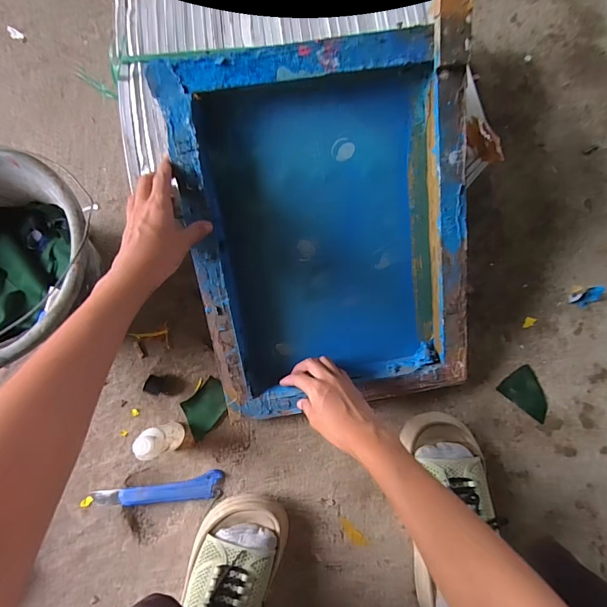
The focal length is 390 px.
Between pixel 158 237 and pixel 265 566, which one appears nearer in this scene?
pixel 158 237

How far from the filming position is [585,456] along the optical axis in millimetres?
515

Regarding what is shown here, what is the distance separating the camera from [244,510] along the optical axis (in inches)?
18.62

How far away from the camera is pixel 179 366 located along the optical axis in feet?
1.78

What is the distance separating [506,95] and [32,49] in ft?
2.48

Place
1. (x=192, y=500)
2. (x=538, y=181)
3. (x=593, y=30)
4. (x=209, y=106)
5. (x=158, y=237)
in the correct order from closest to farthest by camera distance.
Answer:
(x=158, y=237), (x=209, y=106), (x=192, y=500), (x=538, y=181), (x=593, y=30)

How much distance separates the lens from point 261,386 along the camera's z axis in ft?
1.66

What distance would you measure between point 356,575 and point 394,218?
44.6cm

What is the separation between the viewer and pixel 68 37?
2.089 ft

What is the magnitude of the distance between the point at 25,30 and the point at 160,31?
337mm

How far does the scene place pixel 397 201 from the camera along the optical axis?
452 millimetres

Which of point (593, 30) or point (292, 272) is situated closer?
point (292, 272)

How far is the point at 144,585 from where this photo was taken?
494mm

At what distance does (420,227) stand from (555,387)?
295 millimetres

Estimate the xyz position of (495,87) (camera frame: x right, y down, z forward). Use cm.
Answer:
(30.1, -33.9, 61.3)

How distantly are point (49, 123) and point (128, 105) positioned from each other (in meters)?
0.24

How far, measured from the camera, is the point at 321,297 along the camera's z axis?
48.7cm

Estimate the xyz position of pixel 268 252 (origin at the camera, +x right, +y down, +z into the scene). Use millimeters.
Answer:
(-41, -61, 465)

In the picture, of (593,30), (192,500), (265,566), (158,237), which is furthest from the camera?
(593,30)

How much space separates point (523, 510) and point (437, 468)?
0.513 feet

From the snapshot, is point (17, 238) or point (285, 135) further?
point (17, 238)

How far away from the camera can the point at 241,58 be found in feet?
1.22

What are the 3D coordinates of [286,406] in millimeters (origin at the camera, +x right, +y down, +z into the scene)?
(-21, 130, 494)
